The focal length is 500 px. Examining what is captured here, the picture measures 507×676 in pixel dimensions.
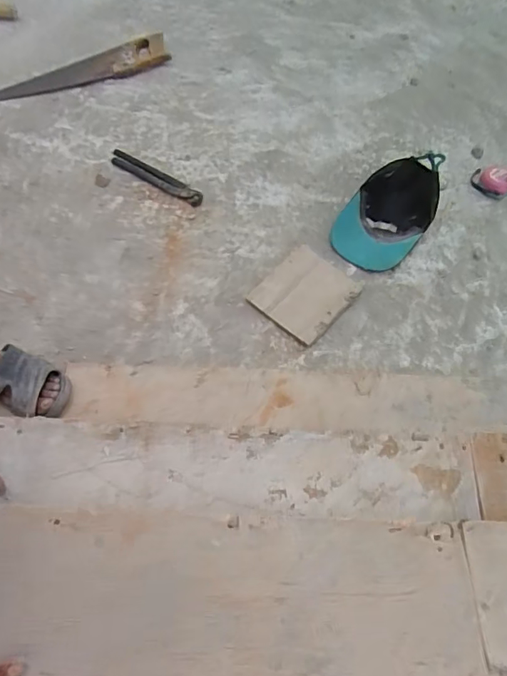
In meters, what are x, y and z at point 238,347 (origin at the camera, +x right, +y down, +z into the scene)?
(-0.031, 0.019, 1.015)

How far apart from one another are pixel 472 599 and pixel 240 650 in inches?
9.48

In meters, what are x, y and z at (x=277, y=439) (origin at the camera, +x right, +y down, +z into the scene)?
(0.031, 0.130, 0.642)

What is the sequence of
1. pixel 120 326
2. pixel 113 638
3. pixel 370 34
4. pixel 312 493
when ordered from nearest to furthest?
pixel 113 638
pixel 312 493
pixel 120 326
pixel 370 34

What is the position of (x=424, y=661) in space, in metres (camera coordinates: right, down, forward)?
(0.164, 0.311, 0.478)

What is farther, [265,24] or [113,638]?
[265,24]

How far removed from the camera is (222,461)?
2.080ft

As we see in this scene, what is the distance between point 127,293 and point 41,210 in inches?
13.58

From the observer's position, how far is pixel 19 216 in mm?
1191

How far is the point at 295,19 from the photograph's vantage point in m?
1.675

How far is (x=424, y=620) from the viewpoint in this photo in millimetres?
499

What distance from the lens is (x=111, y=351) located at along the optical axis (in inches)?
39.44

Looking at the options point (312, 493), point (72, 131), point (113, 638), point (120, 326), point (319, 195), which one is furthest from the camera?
point (72, 131)

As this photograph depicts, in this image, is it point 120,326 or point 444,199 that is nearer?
point 120,326

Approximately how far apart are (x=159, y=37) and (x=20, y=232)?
0.809 meters

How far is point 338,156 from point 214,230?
0.410 metres

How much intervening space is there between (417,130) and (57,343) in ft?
3.559

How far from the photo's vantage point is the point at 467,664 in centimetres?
47.7

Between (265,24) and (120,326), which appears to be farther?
(265,24)

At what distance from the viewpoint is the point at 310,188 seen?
1215 millimetres

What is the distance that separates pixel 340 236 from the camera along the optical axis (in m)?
1.135

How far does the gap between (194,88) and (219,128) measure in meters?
0.197

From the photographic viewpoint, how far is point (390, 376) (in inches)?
37.75
